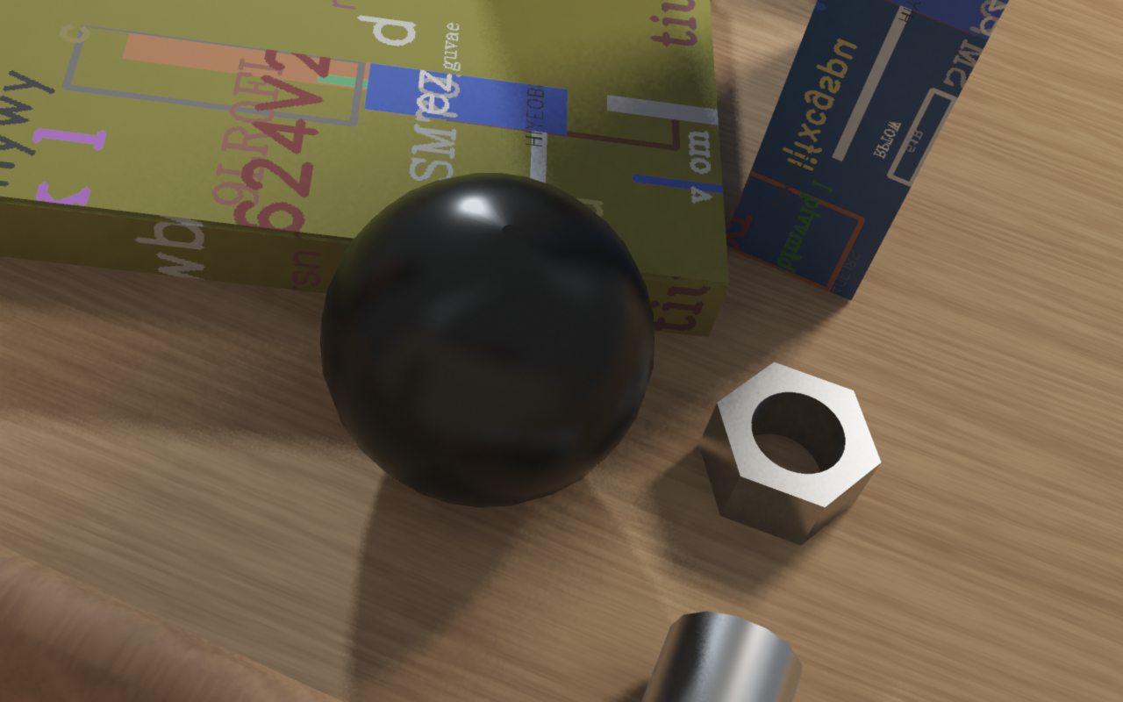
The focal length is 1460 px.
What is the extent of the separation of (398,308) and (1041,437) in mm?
167

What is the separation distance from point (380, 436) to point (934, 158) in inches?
7.68

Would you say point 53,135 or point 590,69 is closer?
point 53,135

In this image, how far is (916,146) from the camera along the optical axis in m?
0.318

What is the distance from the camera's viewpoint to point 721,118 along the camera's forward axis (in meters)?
0.392

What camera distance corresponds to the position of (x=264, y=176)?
327 millimetres

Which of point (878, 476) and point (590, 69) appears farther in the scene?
point (590, 69)

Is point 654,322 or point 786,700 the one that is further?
point 654,322

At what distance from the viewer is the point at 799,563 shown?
31.4 cm

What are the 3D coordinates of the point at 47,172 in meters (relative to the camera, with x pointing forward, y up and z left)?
(0.318, 0.039, 0.112)

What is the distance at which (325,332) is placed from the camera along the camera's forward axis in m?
0.281

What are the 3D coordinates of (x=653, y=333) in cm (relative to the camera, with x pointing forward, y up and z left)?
(28.6, 0.3, -1.8)

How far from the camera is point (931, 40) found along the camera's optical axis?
297 mm

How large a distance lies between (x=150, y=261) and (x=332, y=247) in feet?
0.137

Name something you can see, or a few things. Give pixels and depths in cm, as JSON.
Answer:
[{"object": "ball", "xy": [487, 340], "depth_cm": 26.0}]

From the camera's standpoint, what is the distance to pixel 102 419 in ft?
1.005

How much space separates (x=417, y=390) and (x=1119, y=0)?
0.976ft

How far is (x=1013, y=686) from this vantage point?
30.5cm
